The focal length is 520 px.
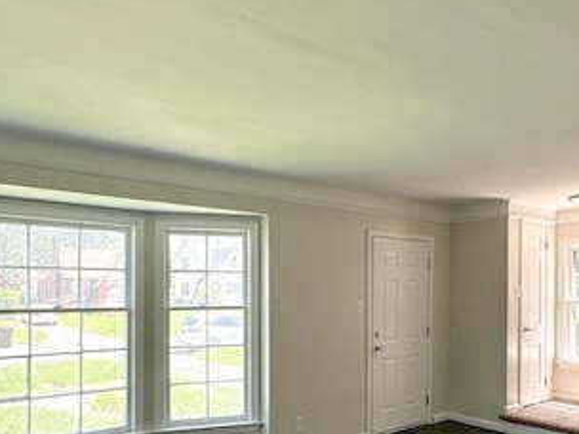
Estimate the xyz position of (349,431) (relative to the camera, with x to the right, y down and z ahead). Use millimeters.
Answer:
(579, 2057, 4701)

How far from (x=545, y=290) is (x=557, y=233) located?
2.30 ft

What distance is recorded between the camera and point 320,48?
2132 millimetres

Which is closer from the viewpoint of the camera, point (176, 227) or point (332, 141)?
point (332, 141)

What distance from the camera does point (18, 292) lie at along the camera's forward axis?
3636 millimetres

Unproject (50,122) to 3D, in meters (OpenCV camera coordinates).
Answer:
(-1.30, -0.48, 3.02)

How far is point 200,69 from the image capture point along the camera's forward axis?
233cm

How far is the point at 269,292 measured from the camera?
4.37 meters

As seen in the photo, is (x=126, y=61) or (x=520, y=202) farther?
(x=520, y=202)

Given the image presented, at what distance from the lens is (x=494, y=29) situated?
196 centimetres

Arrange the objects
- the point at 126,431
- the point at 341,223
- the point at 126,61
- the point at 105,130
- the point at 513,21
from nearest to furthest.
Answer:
the point at 513,21 → the point at 126,61 → the point at 105,130 → the point at 126,431 → the point at 341,223

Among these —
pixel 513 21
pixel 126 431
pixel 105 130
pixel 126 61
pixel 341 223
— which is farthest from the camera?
pixel 341 223

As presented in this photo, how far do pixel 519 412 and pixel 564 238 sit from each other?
2.10 metres

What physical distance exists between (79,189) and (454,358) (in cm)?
424

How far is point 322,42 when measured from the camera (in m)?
2.09

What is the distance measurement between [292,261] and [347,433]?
174 centimetres

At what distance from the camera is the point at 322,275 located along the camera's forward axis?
472 cm

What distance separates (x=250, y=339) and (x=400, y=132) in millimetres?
2190

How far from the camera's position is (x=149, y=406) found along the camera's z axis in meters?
4.03

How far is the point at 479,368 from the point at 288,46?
4.47m

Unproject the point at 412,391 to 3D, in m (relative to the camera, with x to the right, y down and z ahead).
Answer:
(1.32, 1.88, 5.34)

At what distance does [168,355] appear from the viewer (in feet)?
13.6

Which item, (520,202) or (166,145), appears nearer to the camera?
(166,145)
